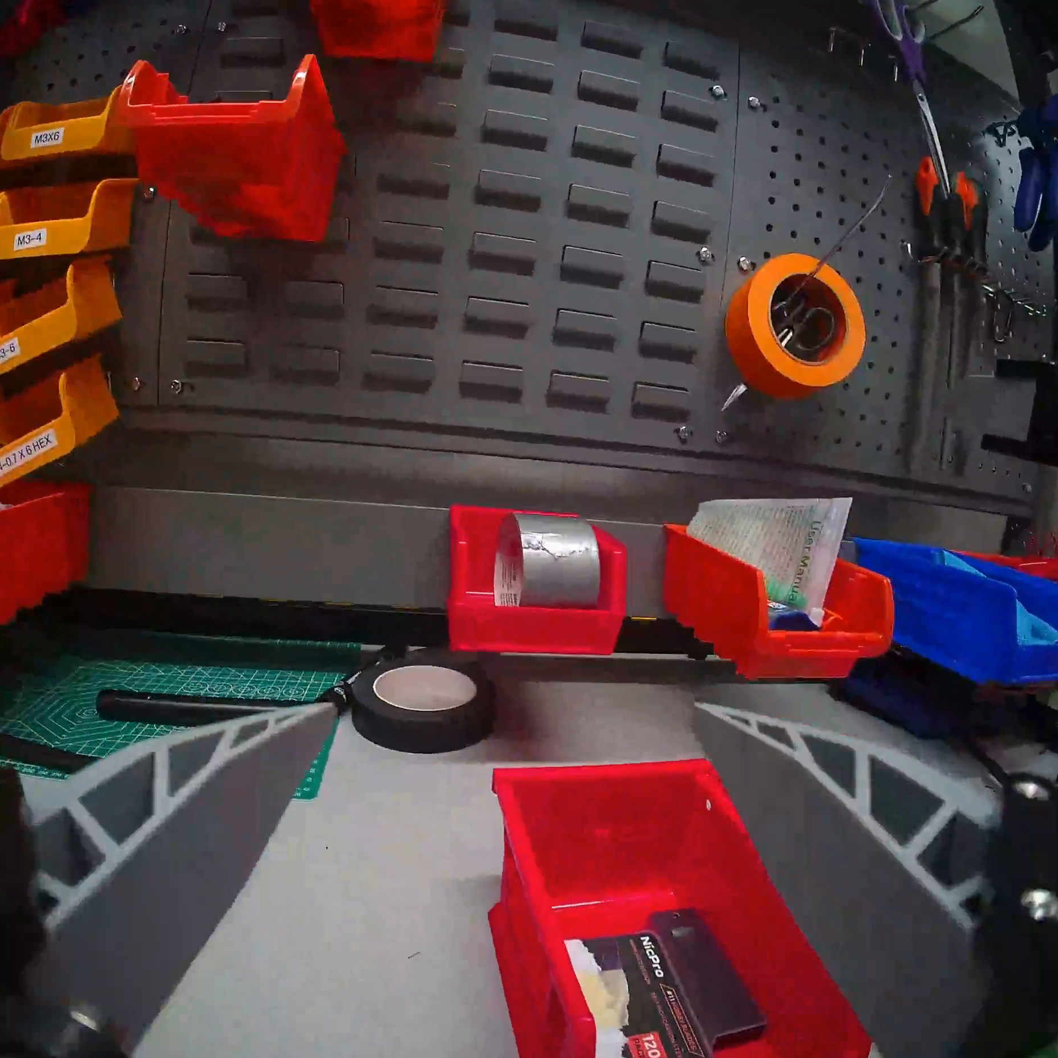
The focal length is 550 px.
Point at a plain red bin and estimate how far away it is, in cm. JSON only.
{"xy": [611, 844], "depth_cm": 24.7}
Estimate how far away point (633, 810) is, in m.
0.24
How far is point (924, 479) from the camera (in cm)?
52.0
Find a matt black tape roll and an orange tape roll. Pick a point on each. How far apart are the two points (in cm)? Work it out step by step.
Matt black tape roll: pixel (430, 699), depth ≈ 41.6 cm
Orange tape roll: pixel (772, 372), depth ≈ 41.6 cm
Difference in the image plane ≈ 36.9 cm
Depth difference = 41.6 - 41.6 = 0.0 cm
Total distance = √(difference in the image plane² + depth difference²) = √(36.9² + 0.0²) = 36.9 cm
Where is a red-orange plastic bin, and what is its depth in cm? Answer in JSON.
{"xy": [249, 169], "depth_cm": 26.3}
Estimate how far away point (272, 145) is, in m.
0.25
